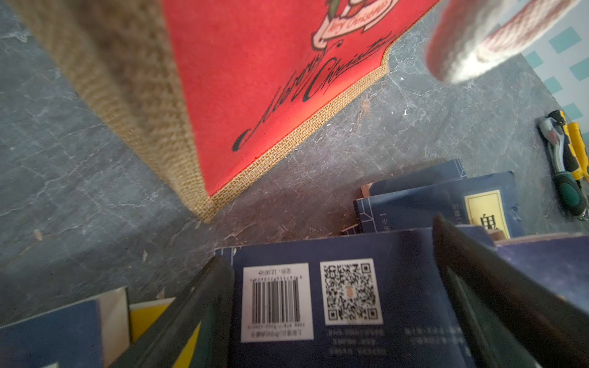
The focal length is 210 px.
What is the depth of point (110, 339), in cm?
8.6
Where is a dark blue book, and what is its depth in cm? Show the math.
Pixel: (475, 201)
Opposite edges: (361, 230), (517, 203)
Apparent size = √((517 − 361)² + (230 − 203)²) = 158 px
Actual size ≈ 11.5 cm
Depth = focal length × actual size ÷ apparent size = 210 × 11.5 ÷ 158 = 15.3 cm
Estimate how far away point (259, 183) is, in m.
0.17
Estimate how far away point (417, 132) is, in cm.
23.5
